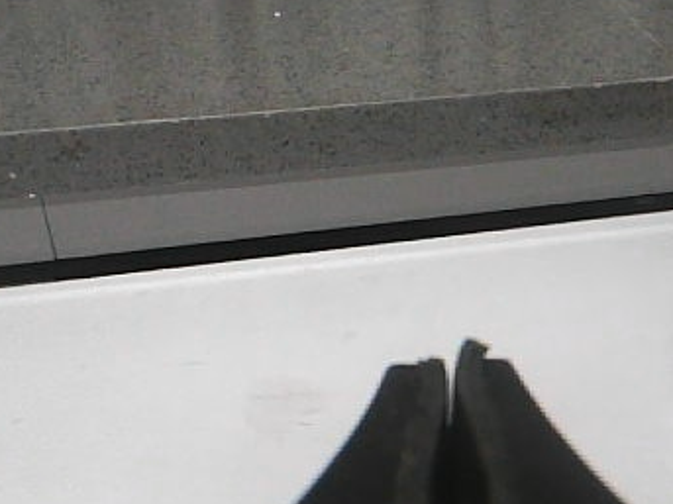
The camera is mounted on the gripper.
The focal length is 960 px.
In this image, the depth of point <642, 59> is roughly 560 millimeters.
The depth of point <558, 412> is 456 millimeters.
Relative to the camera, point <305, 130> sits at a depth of 536 millimeters.
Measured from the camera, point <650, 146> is 579 millimeters away.
